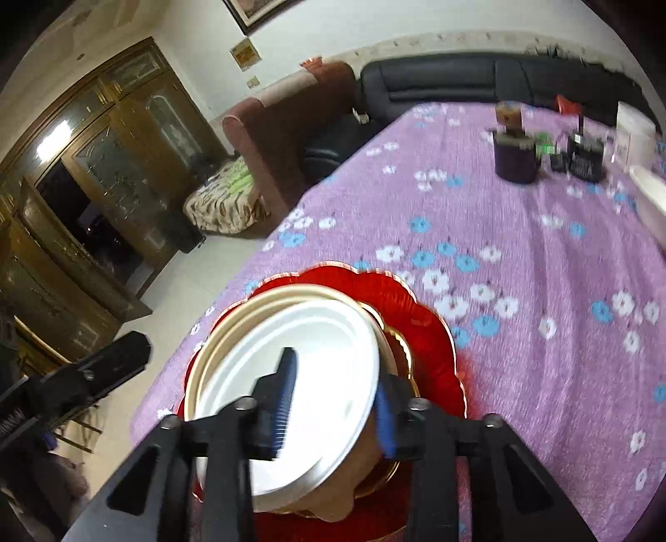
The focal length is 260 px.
depth from camera for the purple flowered tablecloth located at (541,271) -> Close to 16.0 centimeters.
Check whether the distance from the camera to the spot at pixel (428,189) exceeds 10 centimeters. Yes or no? -> Yes
Work out whether the spot at pixel (208,159) or the spot at pixel (244,360) is the more distant one. -> The spot at pixel (208,159) is further.
Do you have the dark cylindrical containers in sight? Yes or no? -> Yes
